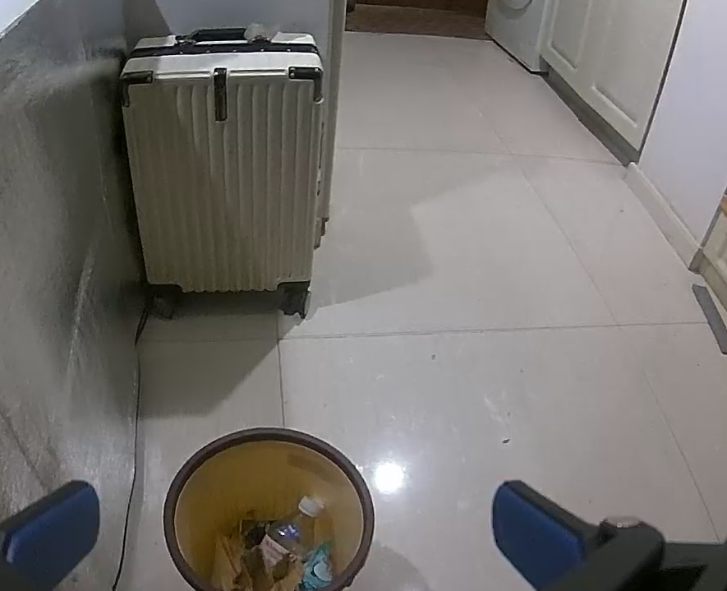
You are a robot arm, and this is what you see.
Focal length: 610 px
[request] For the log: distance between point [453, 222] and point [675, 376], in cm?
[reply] About 70.7 centimeters
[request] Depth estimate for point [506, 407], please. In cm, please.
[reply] About 117.6 centimeters
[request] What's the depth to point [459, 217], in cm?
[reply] About 165.7 centimeters
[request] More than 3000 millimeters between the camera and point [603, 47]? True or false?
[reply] False
